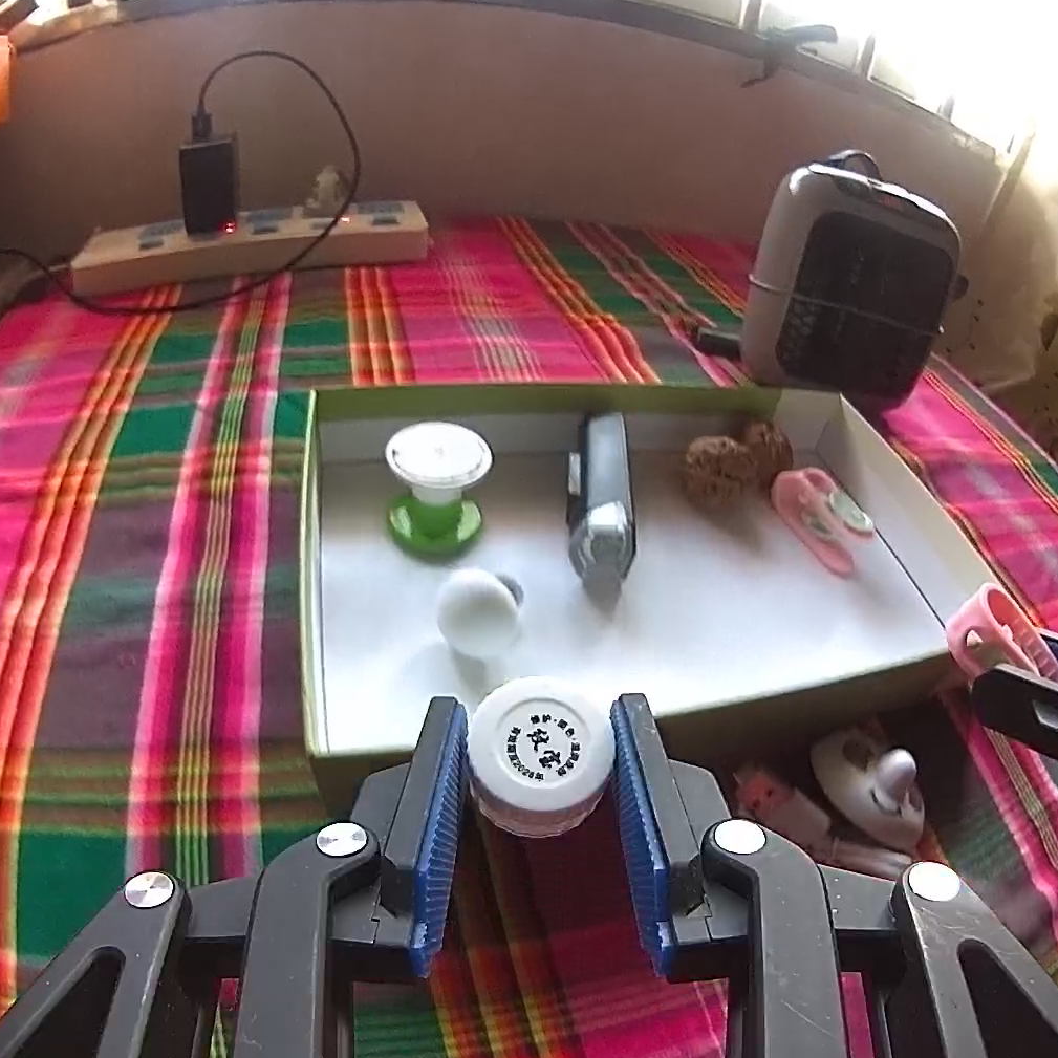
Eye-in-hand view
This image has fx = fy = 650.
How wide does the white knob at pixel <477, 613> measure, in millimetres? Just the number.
24

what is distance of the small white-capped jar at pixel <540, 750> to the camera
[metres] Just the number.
0.108

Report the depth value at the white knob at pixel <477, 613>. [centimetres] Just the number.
17.8

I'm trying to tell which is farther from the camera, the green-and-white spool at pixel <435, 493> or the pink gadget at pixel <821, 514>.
pink gadget

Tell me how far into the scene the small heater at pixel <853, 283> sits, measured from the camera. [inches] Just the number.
11.4

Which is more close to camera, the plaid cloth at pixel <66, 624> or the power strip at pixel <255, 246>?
plaid cloth

